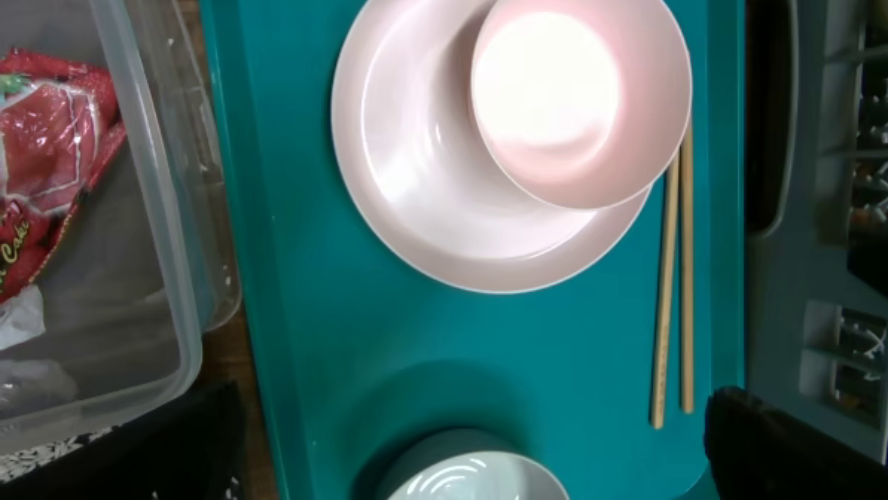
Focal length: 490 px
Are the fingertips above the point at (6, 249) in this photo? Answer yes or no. no
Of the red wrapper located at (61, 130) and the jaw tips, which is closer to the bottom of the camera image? the jaw tips
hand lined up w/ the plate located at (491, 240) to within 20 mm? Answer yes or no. no
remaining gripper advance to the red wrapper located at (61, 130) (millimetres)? 133 mm
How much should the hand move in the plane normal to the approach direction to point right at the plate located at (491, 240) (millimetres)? 9 mm right and 53 mm down
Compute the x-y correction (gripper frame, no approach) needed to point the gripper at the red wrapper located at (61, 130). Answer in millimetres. 178 mm left and 22 mm up
